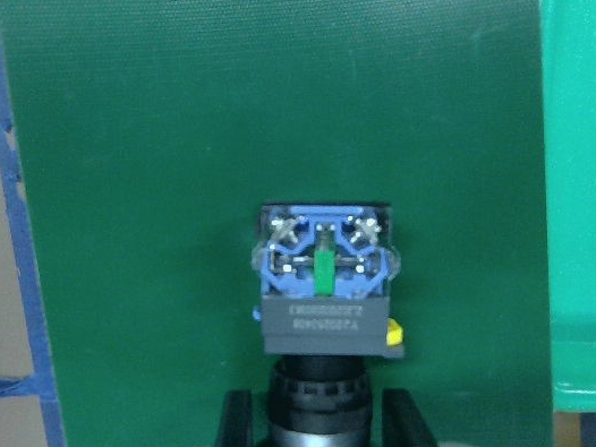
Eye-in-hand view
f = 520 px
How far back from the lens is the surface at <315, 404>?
12.9 centimeters
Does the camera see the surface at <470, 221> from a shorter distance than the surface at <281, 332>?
No
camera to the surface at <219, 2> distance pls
14.3 centimeters
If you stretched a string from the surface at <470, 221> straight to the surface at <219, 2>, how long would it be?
9.4 centimeters
